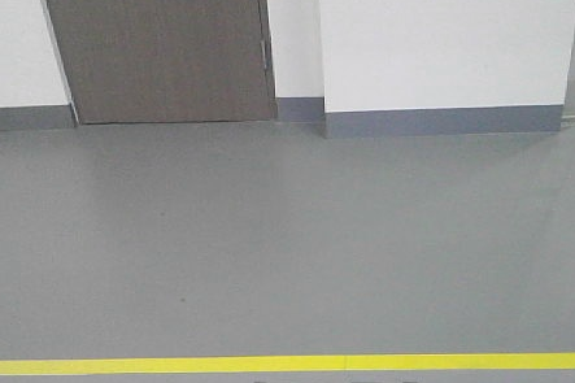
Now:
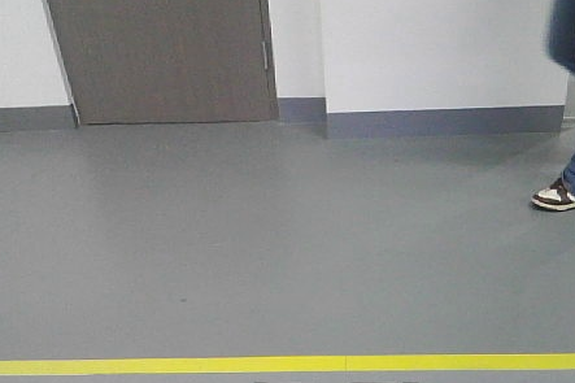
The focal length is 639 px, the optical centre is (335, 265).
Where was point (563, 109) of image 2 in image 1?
[562, 108]
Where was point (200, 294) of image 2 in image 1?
[199, 293]
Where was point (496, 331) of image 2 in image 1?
[496, 330]
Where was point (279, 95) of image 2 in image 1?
[278, 94]
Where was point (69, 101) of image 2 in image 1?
[68, 101]
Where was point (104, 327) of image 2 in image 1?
[103, 327]
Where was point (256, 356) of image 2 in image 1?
[255, 355]
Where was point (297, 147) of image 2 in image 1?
[297, 146]
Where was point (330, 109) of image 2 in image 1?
[329, 109]
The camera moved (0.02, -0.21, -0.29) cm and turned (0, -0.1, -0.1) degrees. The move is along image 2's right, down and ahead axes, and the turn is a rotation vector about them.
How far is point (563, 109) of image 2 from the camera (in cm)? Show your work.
Match in image 1: (562, 108)
Lens distortion: small
Corrected for the turn = (562, 108) rotated by (0, 0.1, 0.1) degrees = (564, 108)
Shift in x = 564 - 563 = 1 px, too small to triangulate
Depth ≈ 253.7 cm
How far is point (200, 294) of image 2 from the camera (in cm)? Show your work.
Match in image 1: (199, 293)
Lens distortion: small
Corrected for the turn = (199, 293) rotated by (0, 0.1, 0.1) degrees = (200, 293)
Shift in y = 293 - 294 = -1 px, too small to triangulate
Depth ≈ 173.8 cm
